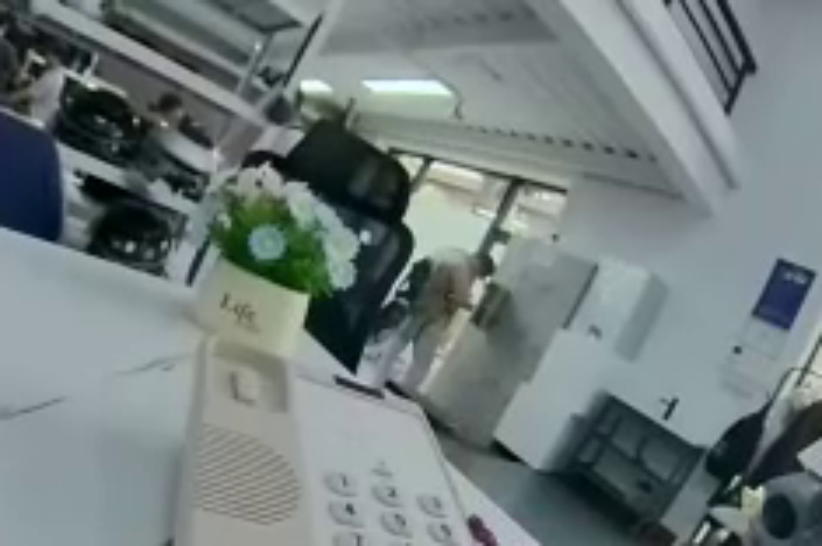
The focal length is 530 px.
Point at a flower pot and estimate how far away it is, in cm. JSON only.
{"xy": [246, 309], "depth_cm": 54.7}
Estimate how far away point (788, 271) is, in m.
2.871
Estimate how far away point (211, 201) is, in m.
0.541
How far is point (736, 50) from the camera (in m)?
3.152
